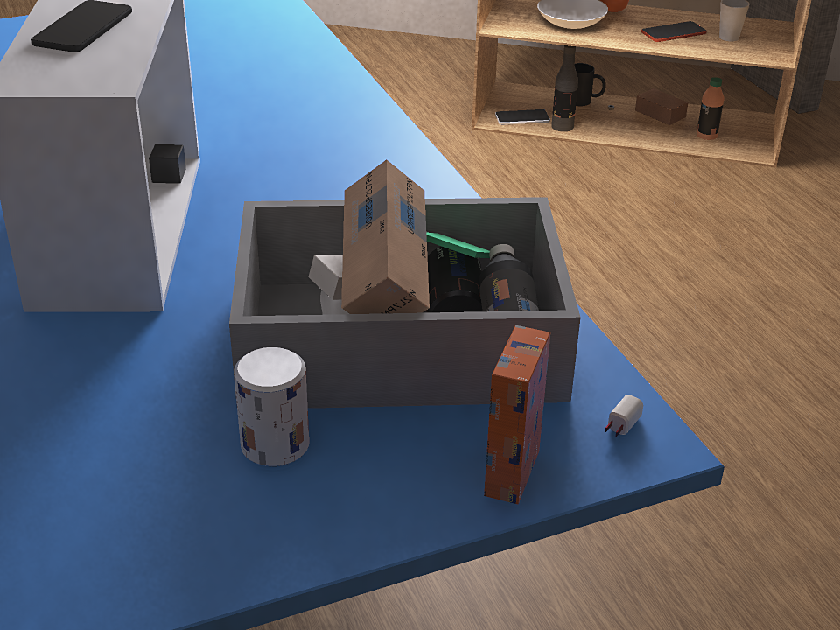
Input: Which has the larger distance to the camera, point 527,65 or the tile at 457,245?
Output: point 527,65
Input: Find the distance between point 461,62 and the camera.
Output: 363 cm
Input: What distance is the box at 385,244 from the camera at?
Output: 134 cm
Input: Tell me how far into the scene point 517,427 sits, measured from the camera.
Output: 120 cm
